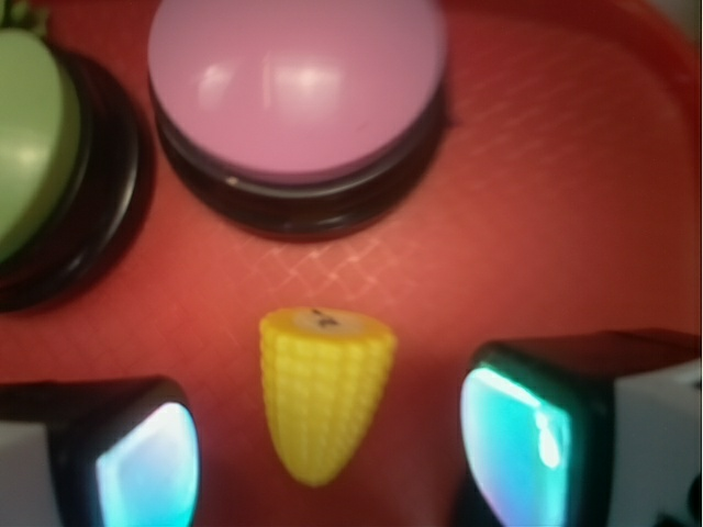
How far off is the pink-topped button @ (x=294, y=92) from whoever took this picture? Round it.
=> 8 cm
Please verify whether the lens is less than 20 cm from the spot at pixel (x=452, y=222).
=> yes
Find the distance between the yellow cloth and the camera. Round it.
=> I don't see a yellow cloth.
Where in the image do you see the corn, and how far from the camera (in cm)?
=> (x=323, y=387), 8 cm
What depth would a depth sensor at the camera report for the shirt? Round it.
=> This photo doesn't show any shirt.
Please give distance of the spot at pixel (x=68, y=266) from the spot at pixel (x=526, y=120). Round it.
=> 15 cm
